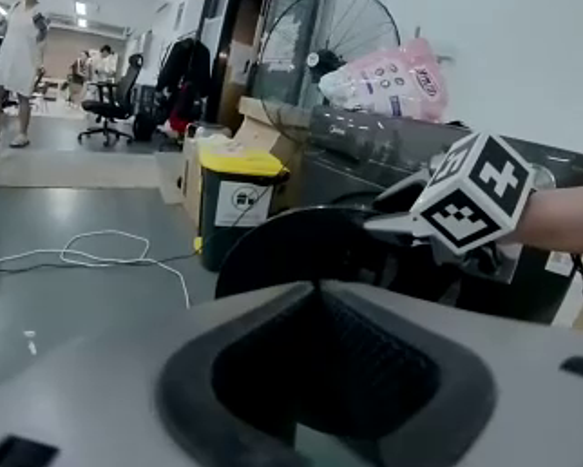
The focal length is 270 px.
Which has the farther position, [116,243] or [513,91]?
[116,243]

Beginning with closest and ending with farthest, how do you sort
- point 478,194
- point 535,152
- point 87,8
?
point 478,194, point 535,152, point 87,8

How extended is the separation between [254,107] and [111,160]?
5.662 ft

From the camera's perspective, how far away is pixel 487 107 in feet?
2.902

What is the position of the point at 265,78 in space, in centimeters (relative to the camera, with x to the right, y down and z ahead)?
(-28.2, -148.8, 237.0)

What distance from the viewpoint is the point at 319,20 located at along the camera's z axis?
1.757 meters

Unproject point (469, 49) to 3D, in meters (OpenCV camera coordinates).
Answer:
(0.782, -0.753, 0.854)

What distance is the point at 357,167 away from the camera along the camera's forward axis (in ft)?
1.718

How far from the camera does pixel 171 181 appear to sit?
2227 mm

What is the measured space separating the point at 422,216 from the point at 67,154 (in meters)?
3.174

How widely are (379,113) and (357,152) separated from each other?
97mm

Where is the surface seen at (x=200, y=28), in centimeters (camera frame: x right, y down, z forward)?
(-154.7, -313.7, 341.9)

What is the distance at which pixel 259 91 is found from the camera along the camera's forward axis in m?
2.461

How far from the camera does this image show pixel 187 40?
267.7 cm

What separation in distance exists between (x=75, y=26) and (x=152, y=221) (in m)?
5.837

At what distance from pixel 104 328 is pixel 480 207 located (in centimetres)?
113.8

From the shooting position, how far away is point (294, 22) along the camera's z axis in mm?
1954

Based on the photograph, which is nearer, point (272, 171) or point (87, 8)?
point (272, 171)

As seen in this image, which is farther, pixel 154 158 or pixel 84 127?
pixel 84 127

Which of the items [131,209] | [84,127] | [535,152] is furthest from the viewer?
[84,127]

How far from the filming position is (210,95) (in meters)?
3.204

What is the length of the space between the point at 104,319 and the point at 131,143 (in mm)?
2961

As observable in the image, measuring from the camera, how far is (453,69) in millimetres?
935
